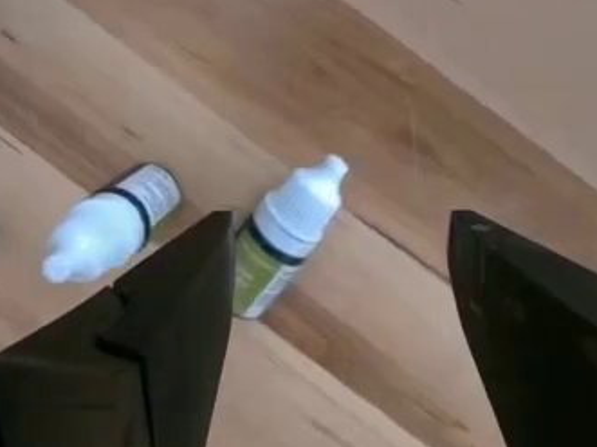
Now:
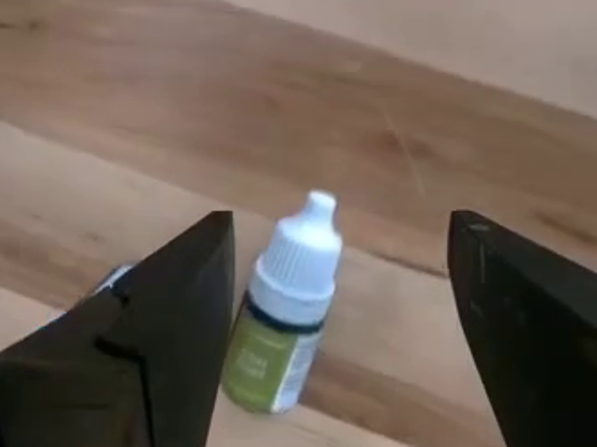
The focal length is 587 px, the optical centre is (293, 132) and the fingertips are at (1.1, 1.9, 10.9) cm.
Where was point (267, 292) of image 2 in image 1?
[270, 221]
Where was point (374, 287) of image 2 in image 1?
[351, 243]
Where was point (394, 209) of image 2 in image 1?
[388, 189]
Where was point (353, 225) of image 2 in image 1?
[352, 191]
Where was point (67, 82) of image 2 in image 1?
out of view
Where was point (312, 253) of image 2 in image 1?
[315, 203]
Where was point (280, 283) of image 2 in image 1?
[282, 217]
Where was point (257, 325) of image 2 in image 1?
[254, 244]
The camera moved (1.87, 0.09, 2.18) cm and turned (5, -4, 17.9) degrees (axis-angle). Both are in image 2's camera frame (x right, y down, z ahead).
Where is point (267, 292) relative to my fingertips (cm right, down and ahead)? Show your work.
In image 1: (270, 221)
Lens distortion: small
With the camera's turn undone = (270, 221) rotated by (-5, 4, -17.9) degrees = (347, 270)
Shift in x = 347 - 267 = 80 px
Pixels from centre = 347 - 293 = 54 px
Depth = (focal length × move right - pixels from centre × move ahead) / shift = (587 × 1.87 - 54 × 2.18) / 80 = (1097.69 - 117.72) / 80 = 979.97 / 80 = 12.2 cm
Right of the camera = (x - centre x) × depth / focal length = (267 - 293) × 12.2 / 587 = -0.5 cm
Down from the camera = (y - centre y) × depth / focal length = (292 - 132) × 12.2 / 587 = 3.3 cm
From the fingertips = (right, down, depth) - fingertips = (-0.5, 3.3, 12.2) - (1.1, 1.9, 10.9) = (-1.6, 1.4, 1.3) cm
Would closing now pinch that exact spot? no
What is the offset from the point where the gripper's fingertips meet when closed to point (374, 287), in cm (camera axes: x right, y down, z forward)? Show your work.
In image 1: (351, 243)
Lens distortion: small
With the camera's turn undone = (351, 243) rotated by (-5, 4, -17.9) degrees = (434, 267)
Shift in x = 434 - 374 = 60 px
Pixels from centre = 434 - 293 = 141 px
Depth = (focal length × move right - pixels from centre × move ahead) / shift = (587 × 1.87 - 141 × 2.18) / 60 = (1097.69 - 307.38) / 60 = 790.31 / 60 = 13.2 cm
Right of the camera = (x - centre x) × depth / focal length = (374 - 293) × 13.2 / 587 = 1.8 cm
Down from the camera = (y - centre y) × depth / focal length = (287 - 132) × 13.2 / 587 = 3.5 cm
From the fingertips = (right, down, depth) - fingertips = (1.8, 3.5, 13.2) - (1.1, 1.9, 10.9) = (0.7, 1.6, 2.3) cm
Would closing now pinch that exact spot? no
